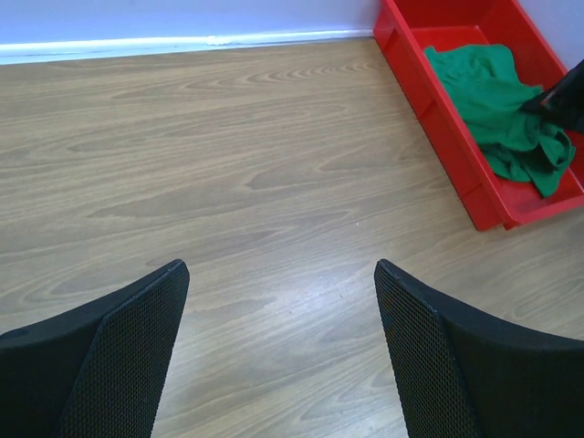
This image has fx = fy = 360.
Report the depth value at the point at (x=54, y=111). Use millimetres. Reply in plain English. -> The point at (x=54, y=111) sits about 443 mm away.
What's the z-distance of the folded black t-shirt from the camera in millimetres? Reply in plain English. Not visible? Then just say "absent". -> absent
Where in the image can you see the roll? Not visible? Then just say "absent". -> absent
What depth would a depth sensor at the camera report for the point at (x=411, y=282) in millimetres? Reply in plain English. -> I'd say 114 mm.
